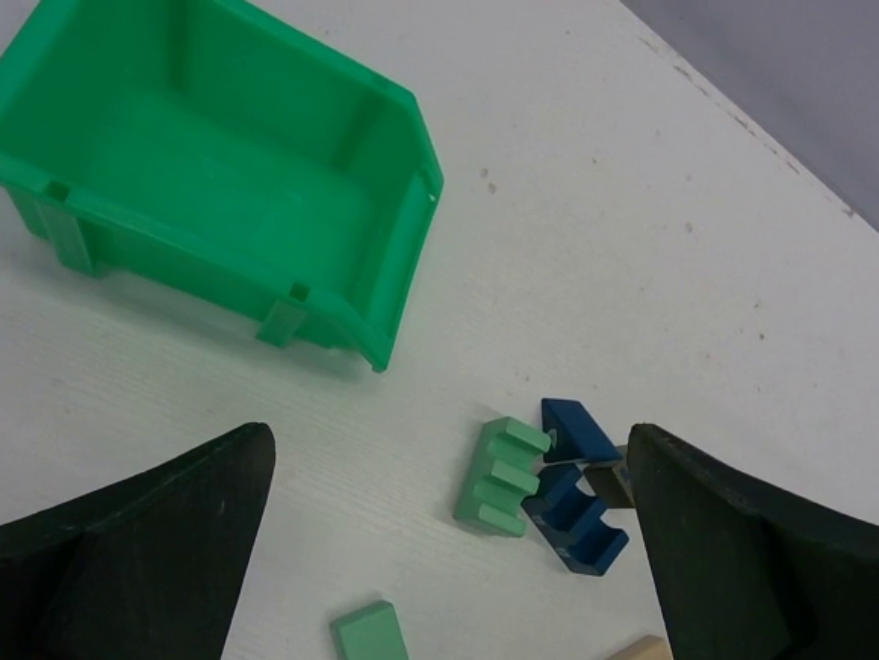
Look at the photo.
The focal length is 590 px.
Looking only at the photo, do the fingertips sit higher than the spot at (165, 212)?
no

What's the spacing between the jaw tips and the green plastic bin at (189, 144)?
10.1 inches

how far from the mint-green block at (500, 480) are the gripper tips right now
6.8 inches

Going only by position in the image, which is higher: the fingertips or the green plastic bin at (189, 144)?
the green plastic bin at (189, 144)

